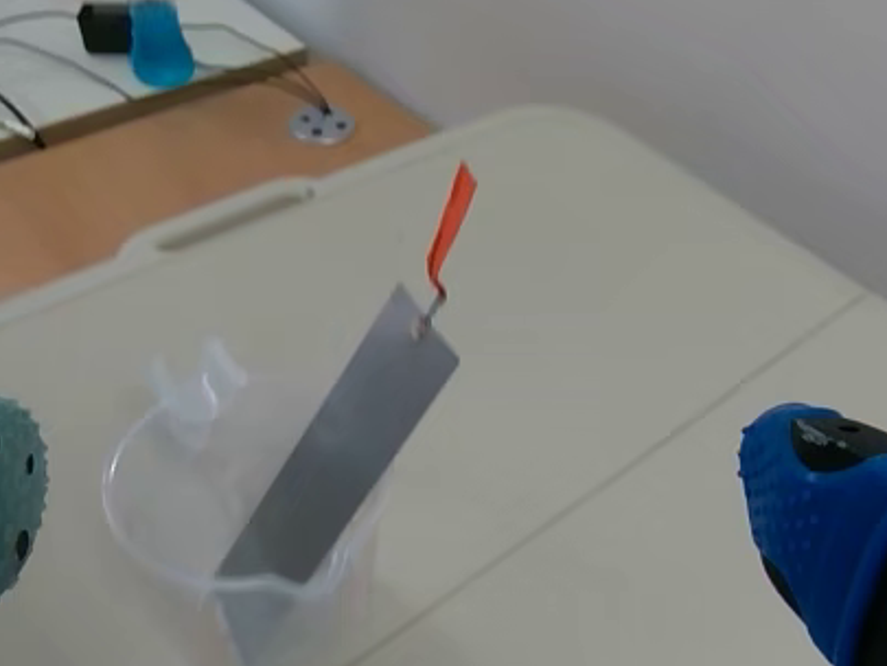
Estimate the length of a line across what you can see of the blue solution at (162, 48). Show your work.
True size ≈ 8.9 cm
Opposite edges: (162, 1), (162, 86)
Size in the image = 86 - 1 = 85 px
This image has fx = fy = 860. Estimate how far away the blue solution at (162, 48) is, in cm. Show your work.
Distance = focal length * true size / size in the image = 860 * 8.9 / 85 = 90.0 cm
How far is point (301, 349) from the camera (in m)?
0.443
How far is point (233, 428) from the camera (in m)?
0.326
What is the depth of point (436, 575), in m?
0.368
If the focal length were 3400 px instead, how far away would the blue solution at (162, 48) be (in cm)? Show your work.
Distance = focal length * true size / size in the image = 3400 * 8.9 / 85 = 356.0 cm
